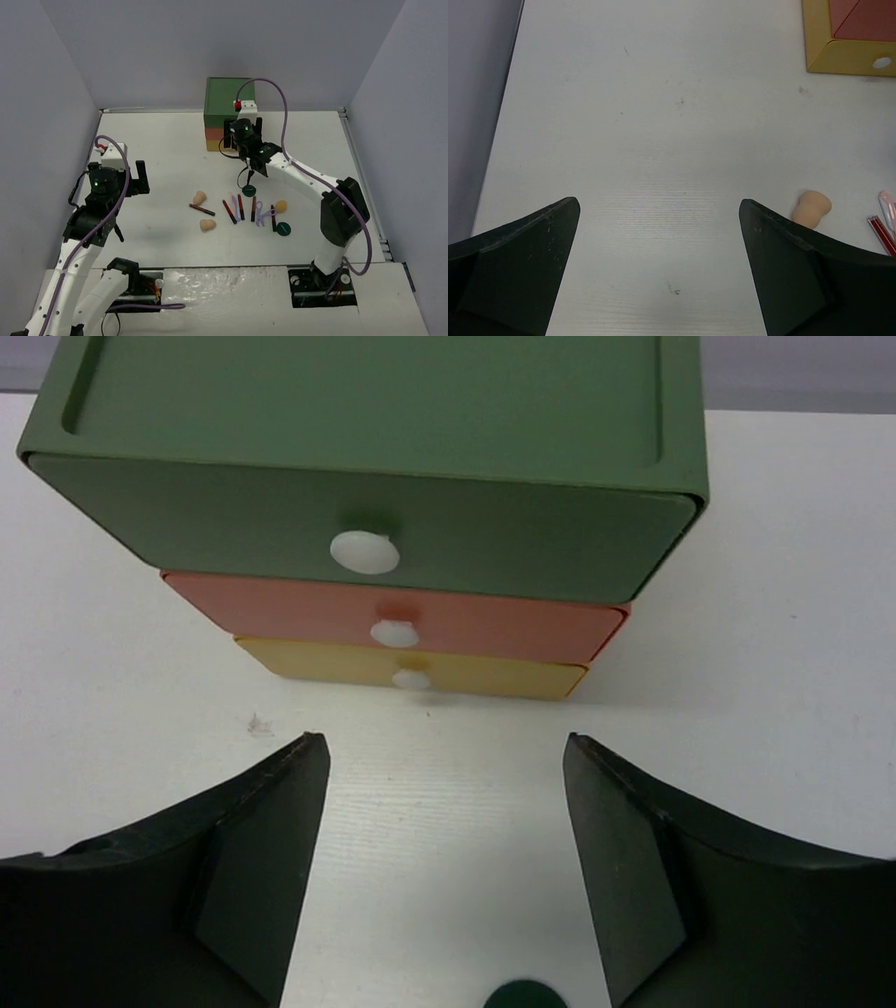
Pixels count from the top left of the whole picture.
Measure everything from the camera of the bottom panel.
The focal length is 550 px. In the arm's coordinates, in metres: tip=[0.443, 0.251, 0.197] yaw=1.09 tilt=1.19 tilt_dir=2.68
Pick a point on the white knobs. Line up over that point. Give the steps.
White knobs: at (364, 548)
Going straight down, the gripper lands at: (460, 808)
Error right in the image ≈ -0.025 m
Error up in the image ≈ 0.065 m
Image right, in the arm's axes = (cos(yaw), sin(yaw)) = (cos(1.09), sin(1.09)) = (0.462, 0.887)
Image up, in the arm's axes = (-sin(yaw), cos(yaw)) = (-0.887, 0.462)
Move = error right · image right + error up · image up = -0.025 · (0.462, 0.887) + 0.065 · (-0.887, 0.462) = (-0.069, 0.008) m
Goal = tip + move = (0.443, 0.251) + (-0.069, 0.008) = (0.374, 0.259) m
Length of the move = √((-0.069)² + 0.008²) = 0.069 m
Lined up before moving (within 0.02 m)? 0.069 ≥ 0.02, so no
